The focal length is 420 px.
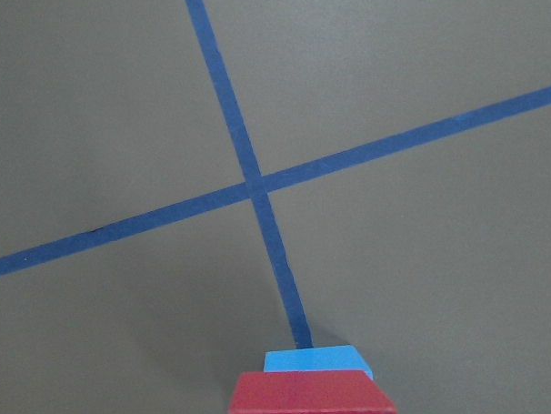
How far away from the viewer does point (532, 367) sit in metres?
0.236

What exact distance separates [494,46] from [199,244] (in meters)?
0.209

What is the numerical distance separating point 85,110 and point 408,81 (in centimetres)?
18.9

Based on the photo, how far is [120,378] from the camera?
0.234 meters

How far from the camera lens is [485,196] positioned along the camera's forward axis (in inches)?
9.57

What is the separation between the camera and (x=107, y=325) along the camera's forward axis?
0.777 ft

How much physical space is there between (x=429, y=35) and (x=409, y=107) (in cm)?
4.5

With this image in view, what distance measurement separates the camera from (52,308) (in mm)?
237

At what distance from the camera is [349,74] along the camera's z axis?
0.248 m

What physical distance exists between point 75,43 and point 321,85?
14.6 cm

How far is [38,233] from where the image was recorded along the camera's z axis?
0.241 meters

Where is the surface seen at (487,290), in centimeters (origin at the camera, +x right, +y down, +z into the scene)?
(12.1, 4.8, 23.9)

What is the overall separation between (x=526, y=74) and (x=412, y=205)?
105 millimetres

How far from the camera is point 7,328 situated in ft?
0.775

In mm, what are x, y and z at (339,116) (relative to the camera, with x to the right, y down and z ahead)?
(37, -53, 247)

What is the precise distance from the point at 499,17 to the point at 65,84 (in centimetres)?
26.0

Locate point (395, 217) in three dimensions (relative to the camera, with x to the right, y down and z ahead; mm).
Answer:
(69, 6, 242)

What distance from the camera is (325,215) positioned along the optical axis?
0.242 metres
